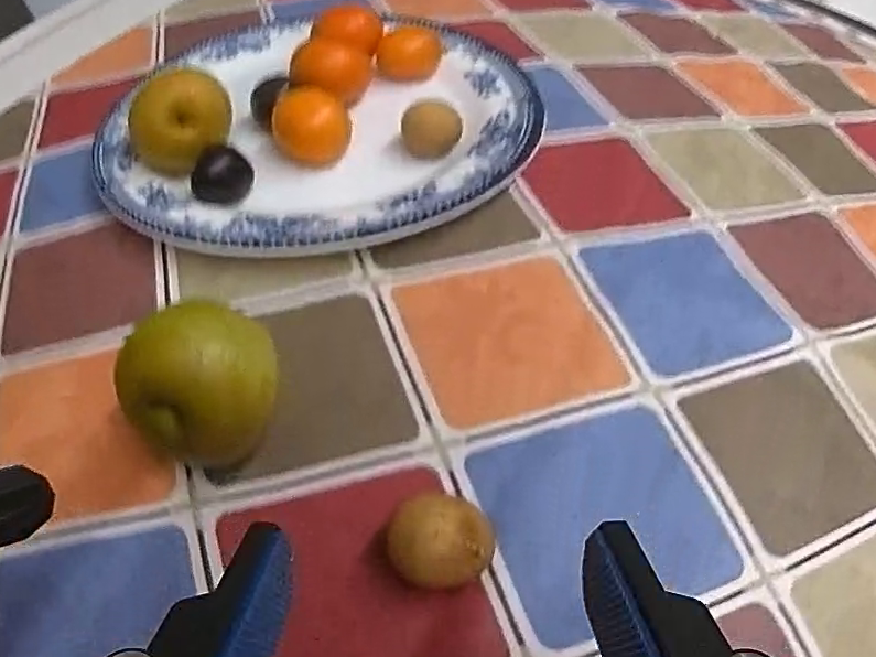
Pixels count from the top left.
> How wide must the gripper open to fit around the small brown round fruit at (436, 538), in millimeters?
28 millimeters.
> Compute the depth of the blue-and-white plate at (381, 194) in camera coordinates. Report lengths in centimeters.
27.5 centimeters.
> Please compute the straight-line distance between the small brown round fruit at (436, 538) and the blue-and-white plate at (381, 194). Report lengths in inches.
6.3 inches.
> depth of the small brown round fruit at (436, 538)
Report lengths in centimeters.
16.3 centimeters.
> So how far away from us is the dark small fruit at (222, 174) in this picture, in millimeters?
258 millimeters.
